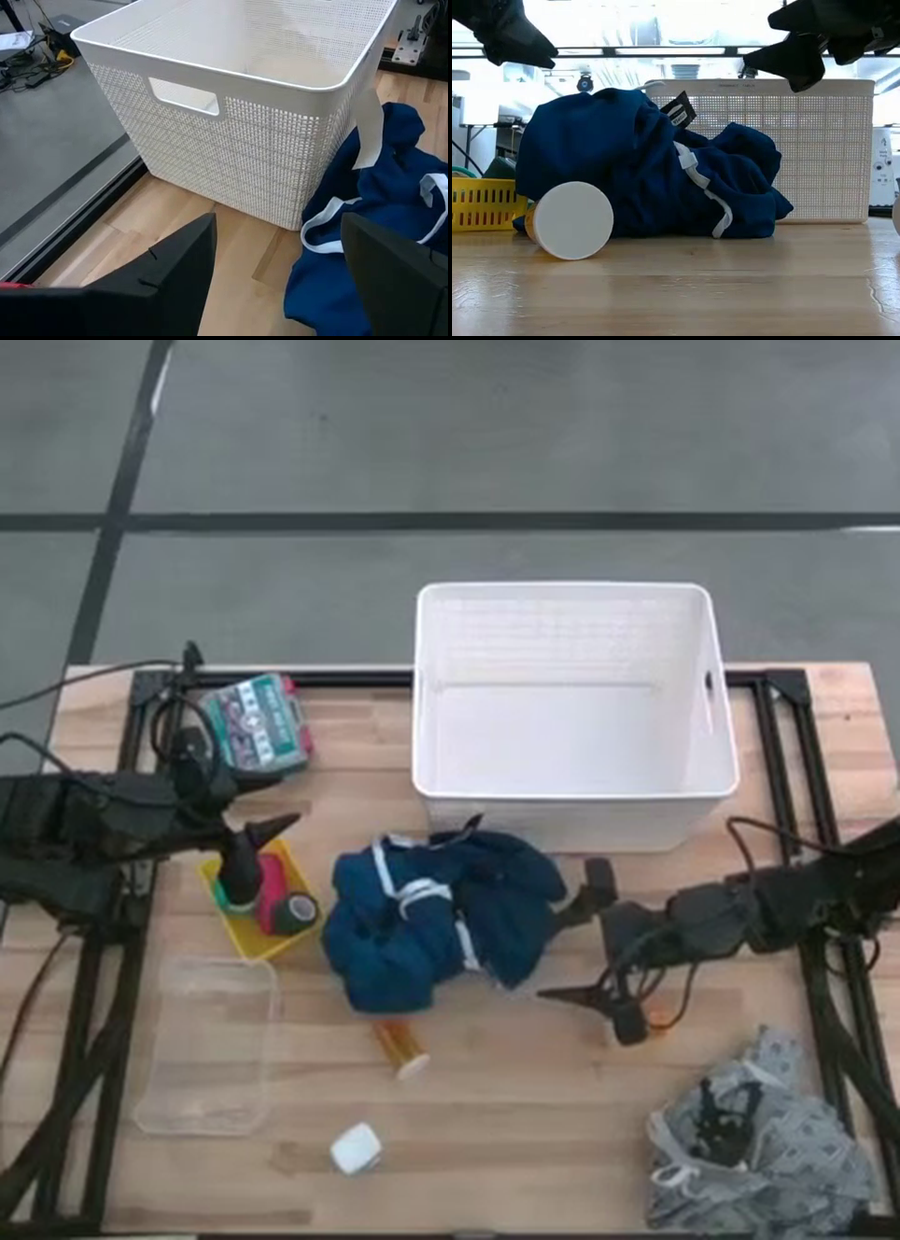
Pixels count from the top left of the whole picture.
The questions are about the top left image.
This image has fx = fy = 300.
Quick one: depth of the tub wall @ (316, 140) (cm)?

The tub wall @ (316, 140) is at a depth of 25.1cm.

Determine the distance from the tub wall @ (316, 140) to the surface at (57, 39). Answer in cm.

The surface at (57, 39) lies at a distance from the tub wall @ (316, 140) of about 343.2cm.

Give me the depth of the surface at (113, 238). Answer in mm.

The surface at (113, 238) has a depth from the camera of 411mm.

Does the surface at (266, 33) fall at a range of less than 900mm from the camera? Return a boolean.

True

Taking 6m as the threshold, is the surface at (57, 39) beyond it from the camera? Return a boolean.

False

